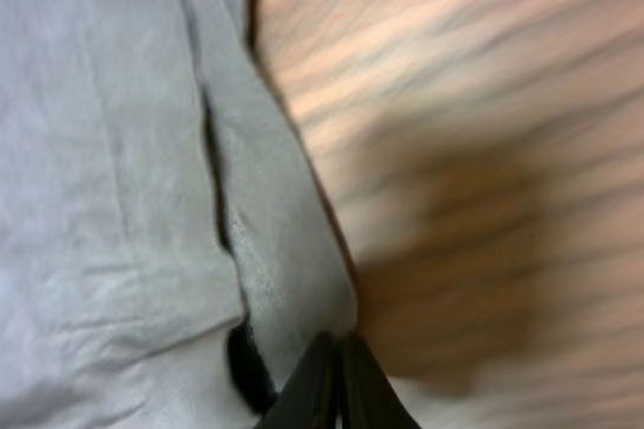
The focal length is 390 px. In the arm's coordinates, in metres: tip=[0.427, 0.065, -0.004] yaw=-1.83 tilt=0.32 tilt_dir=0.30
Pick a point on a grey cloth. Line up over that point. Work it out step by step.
Grey cloth: at (106, 286)
Going straight down, the gripper lands at: (342, 337)
Gap right in the picture: about -0.078 m
Gap up in the picture: about 0.006 m
Picture right, in the arm's axes = (cos(yaw), sin(yaw)) = (cos(-1.83), sin(-1.83)) = (-0.256, -0.967)
Picture up, in the arm's axes = (-sin(yaw), cos(yaw)) = (0.967, -0.256)
Move = gap right * picture right + gap up * picture up = -0.078 * (-0.256, -0.967) + 0.006 * (0.967, -0.256) = (0.026, 0.074) m
Target = tip + move = (0.427, 0.065) + (0.026, 0.074) = (0.453, 0.139) m
Length of the move = sqrt(0.026^2 + 0.074^2) = 0.078 m
Lined up already (within 0.02 m)? 0.078 >= 0.02, so no
